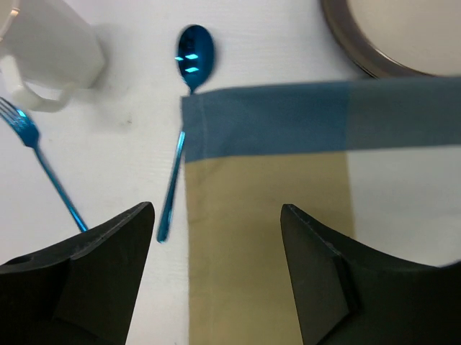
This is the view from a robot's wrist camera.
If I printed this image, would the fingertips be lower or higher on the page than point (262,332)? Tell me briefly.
In the image, the fingertips appear higher than point (262,332).
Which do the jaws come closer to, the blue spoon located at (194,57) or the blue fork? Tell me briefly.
The blue spoon is nearer.
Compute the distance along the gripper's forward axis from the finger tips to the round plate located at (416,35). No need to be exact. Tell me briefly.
Close to 16 cm.
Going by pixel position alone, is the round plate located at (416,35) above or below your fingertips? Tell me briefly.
In the frame, the round plate located at (416,35) is above the fingertips.
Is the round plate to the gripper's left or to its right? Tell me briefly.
Easy: right.
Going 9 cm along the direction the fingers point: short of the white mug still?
yes
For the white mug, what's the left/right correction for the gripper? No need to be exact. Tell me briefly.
That's 13 cm left.
